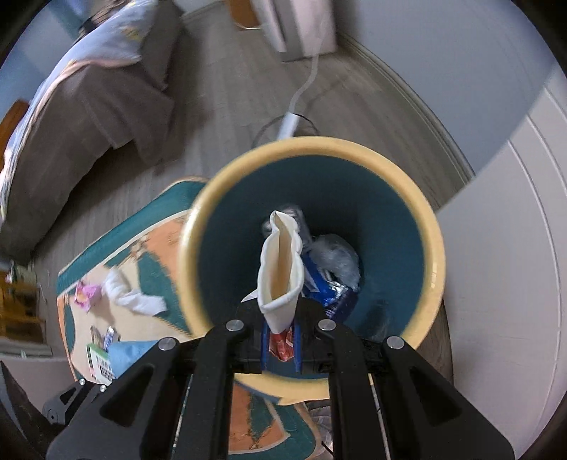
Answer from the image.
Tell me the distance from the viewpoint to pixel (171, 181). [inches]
That's 24.1 inches.
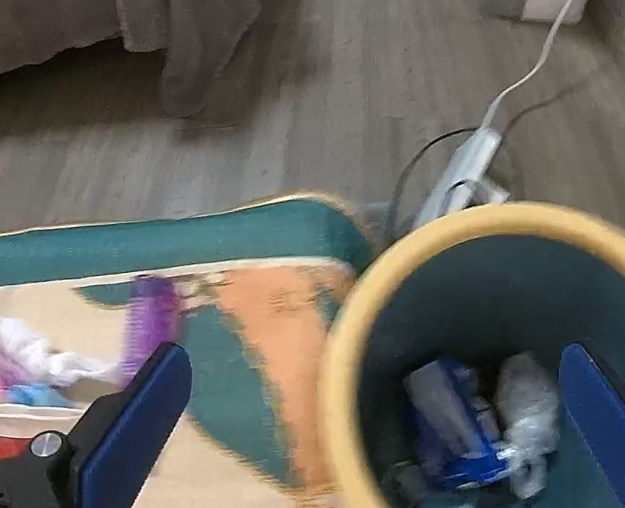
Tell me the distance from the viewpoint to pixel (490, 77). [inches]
That's 28.4 inches.
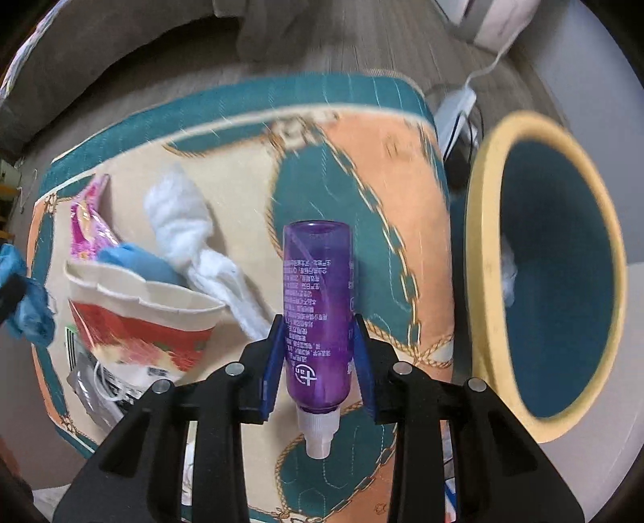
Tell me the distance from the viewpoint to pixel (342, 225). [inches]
That's 4.2 inches.
